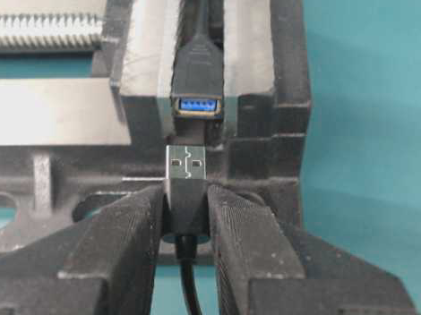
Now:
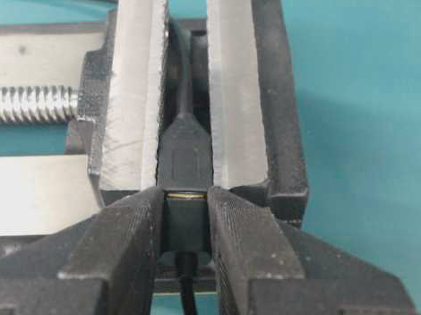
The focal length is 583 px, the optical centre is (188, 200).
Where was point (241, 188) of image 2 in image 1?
[248, 96]
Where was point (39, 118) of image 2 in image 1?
[67, 43]
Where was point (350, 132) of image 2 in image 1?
[361, 71]
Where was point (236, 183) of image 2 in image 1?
[243, 90]
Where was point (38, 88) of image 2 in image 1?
[66, 14]
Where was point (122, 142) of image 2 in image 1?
[141, 56]
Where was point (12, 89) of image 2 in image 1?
[43, 15]
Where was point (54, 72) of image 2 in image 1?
[82, 5]
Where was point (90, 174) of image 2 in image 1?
[112, 87]
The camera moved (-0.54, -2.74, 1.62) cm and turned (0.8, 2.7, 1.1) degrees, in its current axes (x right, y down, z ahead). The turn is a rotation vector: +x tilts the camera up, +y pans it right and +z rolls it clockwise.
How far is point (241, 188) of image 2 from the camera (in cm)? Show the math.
Match in image 1: (248, 96)
Lens distortion: small
Corrected for the turn = (248, 96) rotated by (-0.8, -2.7, -1.1) degrees = (218, 104)
Disparity in y = 104 − 188 = -84 px
Pixels from centre = 104 − 200 = -96 px
Depth = (focal length × move down − pixels from centre × move ahead) ÷ disparity = (583 × (-2.74) − (-96) × 1.62) ÷ (-84) = (-1597.42 − (-155.52)) ÷ (-84) = -1441.9 ÷ (-84) = 17.2 cm
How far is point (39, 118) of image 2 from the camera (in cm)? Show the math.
Match in image 1: (67, 43)
Lens distortion: small
Corrected for the turn = (67, 43) rotated by (-0.8, -2.7, -1.1) degrees = (36, 53)
Disparity in y = 53 − 118 = -65 px
Pixels from centre = 53 − 200 = -147 px
Depth = (focal length × move down − pixels from centre × move ahead) ÷ disparity = (583 × (-2.74) − (-147) × 1.62) ÷ (-65) = (-1597.42 − (-238.14)) ÷ (-65) = -1359.28 ÷ (-65) = 20.9 cm
